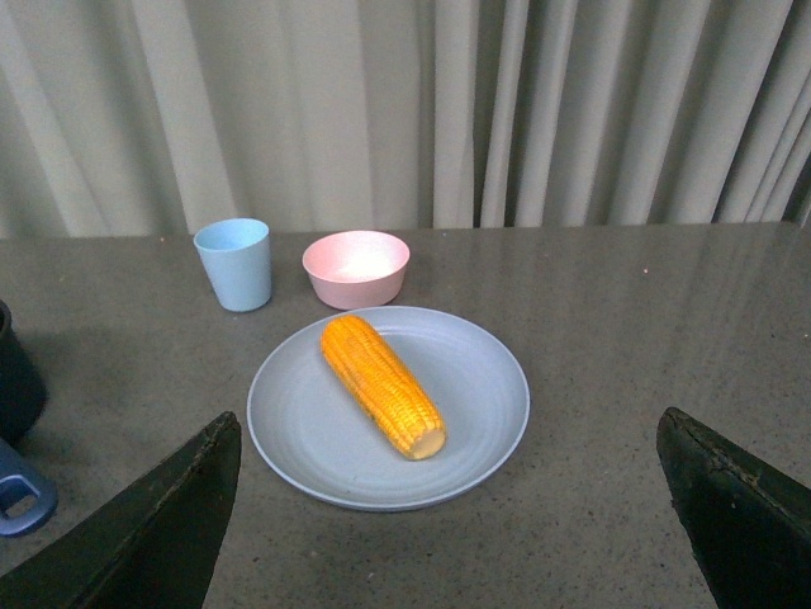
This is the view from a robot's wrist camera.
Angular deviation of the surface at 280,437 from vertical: 57 deg
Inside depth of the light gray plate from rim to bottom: 2 cm
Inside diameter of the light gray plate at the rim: 21 cm
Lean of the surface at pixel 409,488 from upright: 86 deg
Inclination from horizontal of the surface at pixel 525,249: 0 deg
